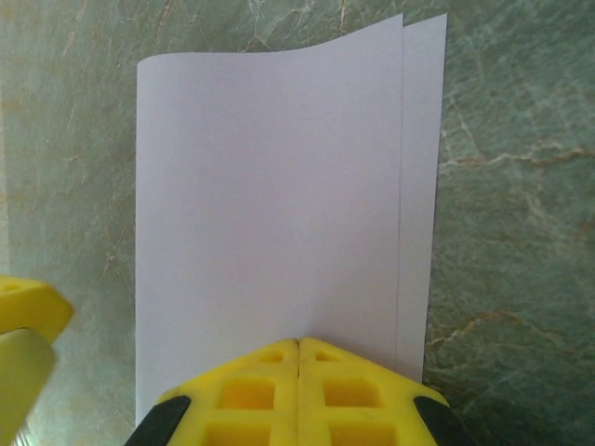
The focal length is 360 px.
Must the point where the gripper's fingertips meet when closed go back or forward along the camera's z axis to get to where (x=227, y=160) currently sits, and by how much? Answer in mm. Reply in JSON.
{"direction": "forward", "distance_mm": 20}

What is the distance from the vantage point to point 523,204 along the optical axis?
0.199ft

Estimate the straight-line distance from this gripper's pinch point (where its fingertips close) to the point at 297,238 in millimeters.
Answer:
31

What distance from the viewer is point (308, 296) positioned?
0.10 metres

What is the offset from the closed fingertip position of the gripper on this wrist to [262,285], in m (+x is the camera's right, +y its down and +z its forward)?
(-0.012, -0.016, 0.013)

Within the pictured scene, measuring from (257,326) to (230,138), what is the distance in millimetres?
58

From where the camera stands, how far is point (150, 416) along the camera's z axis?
58mm

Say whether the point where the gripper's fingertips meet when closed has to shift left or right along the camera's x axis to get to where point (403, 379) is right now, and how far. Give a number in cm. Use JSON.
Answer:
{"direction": "right", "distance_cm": 1.9}

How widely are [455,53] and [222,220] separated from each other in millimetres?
80

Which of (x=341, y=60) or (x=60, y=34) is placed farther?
(x=60, y=34)

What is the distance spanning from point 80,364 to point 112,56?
8.56 inches

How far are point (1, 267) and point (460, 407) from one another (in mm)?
668

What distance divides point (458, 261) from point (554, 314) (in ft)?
0.06

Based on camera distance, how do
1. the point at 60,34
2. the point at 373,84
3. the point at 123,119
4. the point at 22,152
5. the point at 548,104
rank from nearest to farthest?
the point at 548,104, the point at 373,84, the point at 123,119, the point at 60,34, the point at 22,152

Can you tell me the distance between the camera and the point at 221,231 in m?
0.12

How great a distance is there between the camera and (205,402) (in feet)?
0.20

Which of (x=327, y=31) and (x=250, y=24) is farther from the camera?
(x=250, y=24)

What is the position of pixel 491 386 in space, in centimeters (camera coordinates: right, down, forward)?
(3.5, 3.0, 6.5)

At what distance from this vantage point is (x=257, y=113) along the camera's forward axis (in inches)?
4.10

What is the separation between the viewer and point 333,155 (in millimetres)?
88

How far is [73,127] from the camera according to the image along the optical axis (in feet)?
0.84

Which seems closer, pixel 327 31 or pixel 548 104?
pixel 548 104

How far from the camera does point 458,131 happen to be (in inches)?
2.67

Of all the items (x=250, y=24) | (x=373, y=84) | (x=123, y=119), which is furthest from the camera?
(x=123, y=119)

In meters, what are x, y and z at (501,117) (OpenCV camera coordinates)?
(0.035, -0.018, 0.063)

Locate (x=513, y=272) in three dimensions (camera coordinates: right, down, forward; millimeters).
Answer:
(37, 9, 62)
